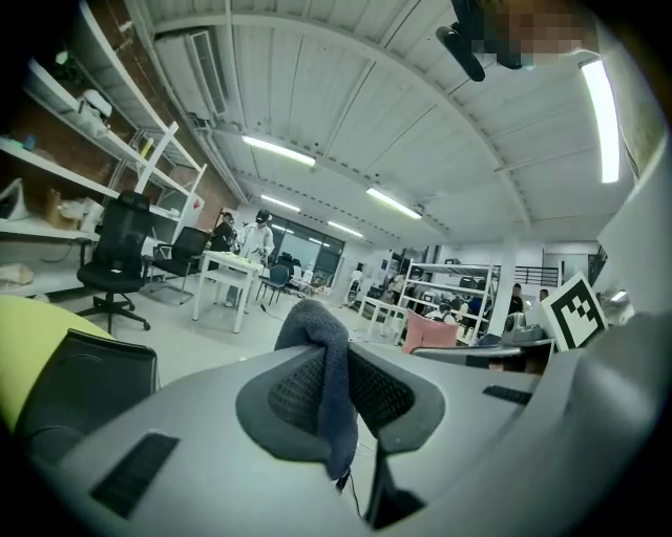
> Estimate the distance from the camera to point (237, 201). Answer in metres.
Approximately 4.86 m
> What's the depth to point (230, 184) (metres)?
Approximately 3.85 m
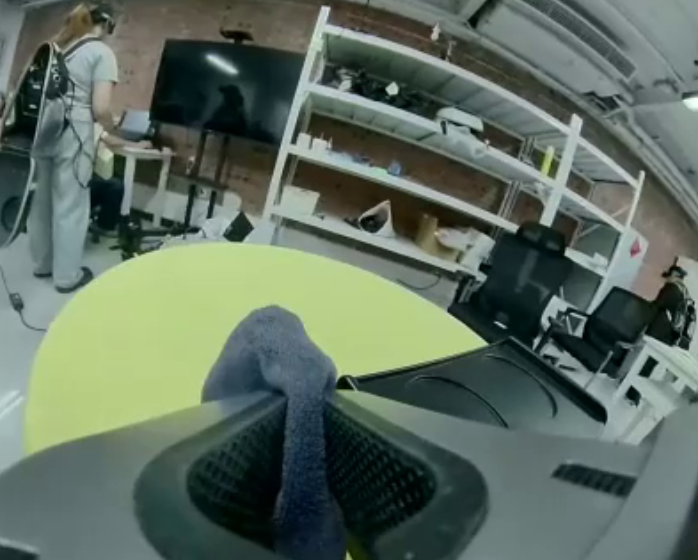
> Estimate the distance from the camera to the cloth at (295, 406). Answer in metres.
Approximately 0.09 m
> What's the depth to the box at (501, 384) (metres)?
Approximately 0.22 m
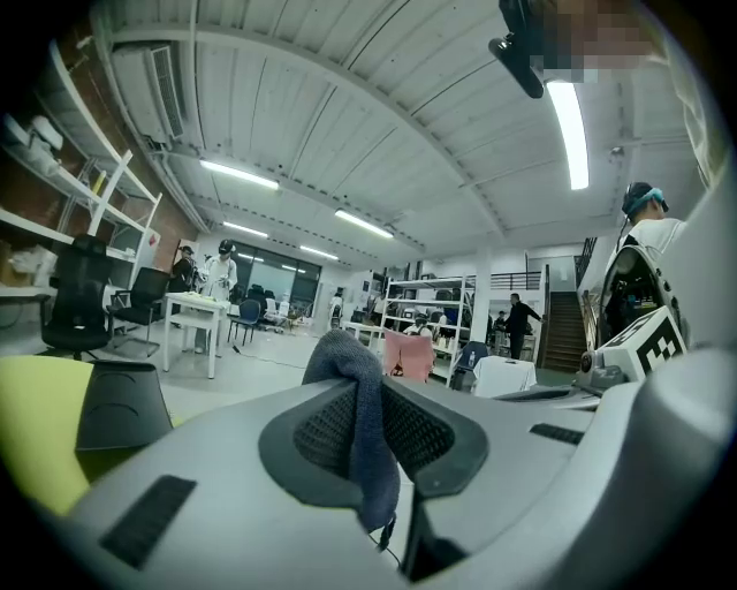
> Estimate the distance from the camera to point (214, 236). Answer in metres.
Approximately 4.03 m
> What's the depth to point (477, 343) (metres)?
Approximately 2.84 m
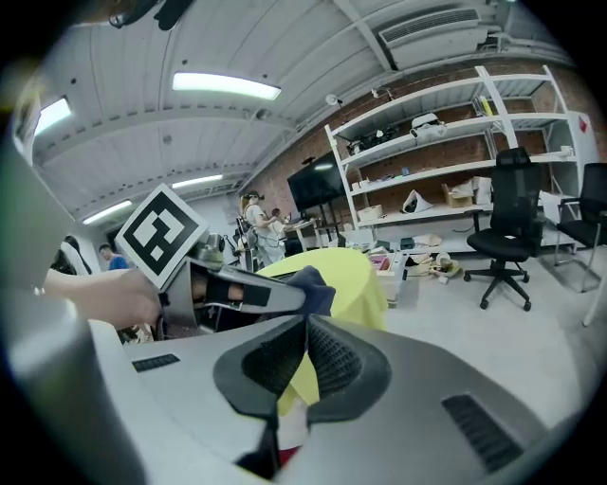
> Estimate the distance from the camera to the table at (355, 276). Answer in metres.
Approximately 0.43 m
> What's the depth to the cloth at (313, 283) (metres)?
Approximately 0.18 m
